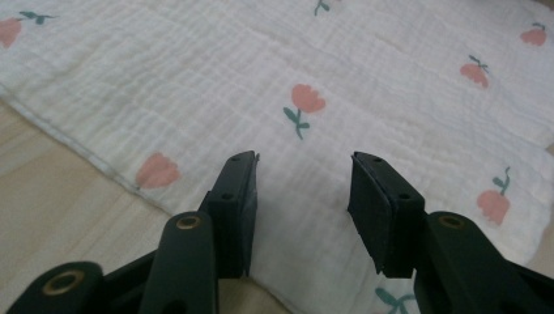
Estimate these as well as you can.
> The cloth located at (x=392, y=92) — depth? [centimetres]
15.4 centimetres
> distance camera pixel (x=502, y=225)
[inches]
5.1 inches
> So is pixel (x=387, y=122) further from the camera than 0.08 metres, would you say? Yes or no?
Yes
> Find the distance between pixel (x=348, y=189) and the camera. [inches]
4.9 inches
